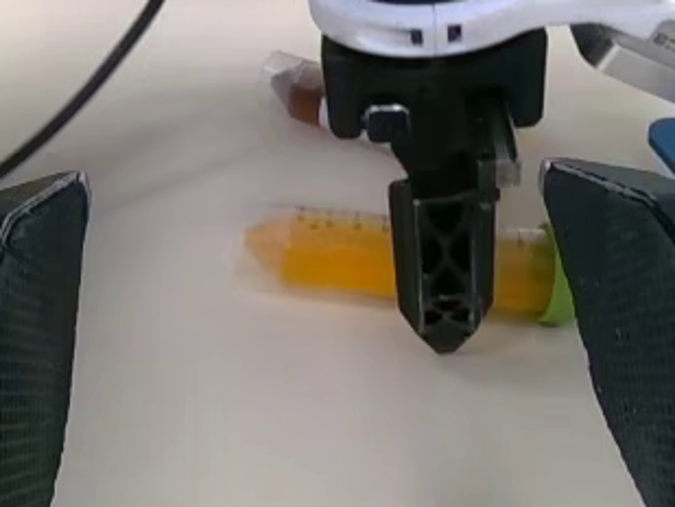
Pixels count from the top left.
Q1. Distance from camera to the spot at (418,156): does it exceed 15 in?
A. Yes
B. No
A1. B.

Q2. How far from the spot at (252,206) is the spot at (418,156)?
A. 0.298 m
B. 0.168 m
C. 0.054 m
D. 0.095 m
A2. D.

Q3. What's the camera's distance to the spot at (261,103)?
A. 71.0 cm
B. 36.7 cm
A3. B.

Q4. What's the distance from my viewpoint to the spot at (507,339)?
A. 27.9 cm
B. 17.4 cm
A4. A.

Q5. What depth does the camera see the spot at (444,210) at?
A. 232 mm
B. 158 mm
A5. A.

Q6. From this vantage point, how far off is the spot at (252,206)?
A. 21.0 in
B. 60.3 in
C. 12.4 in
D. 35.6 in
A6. C.

